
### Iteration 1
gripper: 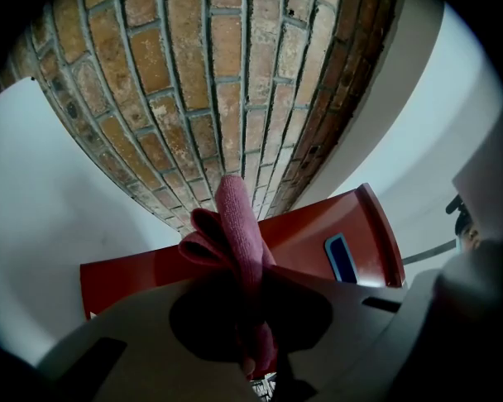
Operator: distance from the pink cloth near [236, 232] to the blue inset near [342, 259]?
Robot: approx. 14.0 cm

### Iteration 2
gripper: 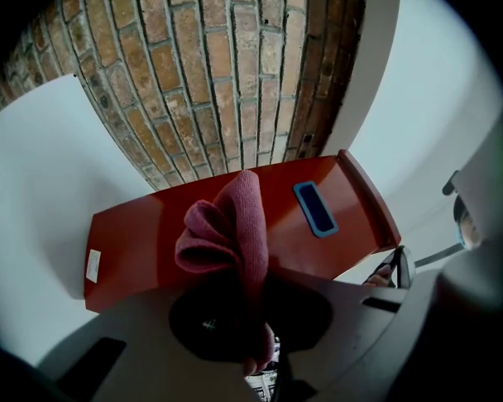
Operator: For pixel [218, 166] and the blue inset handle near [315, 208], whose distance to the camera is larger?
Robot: pixel [218, 166]
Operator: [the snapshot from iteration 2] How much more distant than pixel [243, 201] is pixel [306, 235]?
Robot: approx. 3.9 cm
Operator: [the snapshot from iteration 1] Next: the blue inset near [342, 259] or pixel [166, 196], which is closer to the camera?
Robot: the blue inset near [342, 259]
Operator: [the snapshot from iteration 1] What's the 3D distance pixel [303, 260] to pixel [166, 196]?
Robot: approx. 41.3 cm
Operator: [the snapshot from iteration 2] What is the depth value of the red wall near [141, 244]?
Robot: approx. 12.2 cm
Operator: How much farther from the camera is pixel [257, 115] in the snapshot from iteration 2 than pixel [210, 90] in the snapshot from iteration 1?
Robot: 14.6 cm
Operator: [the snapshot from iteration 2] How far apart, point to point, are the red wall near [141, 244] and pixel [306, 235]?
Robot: approx. 20.4 cm
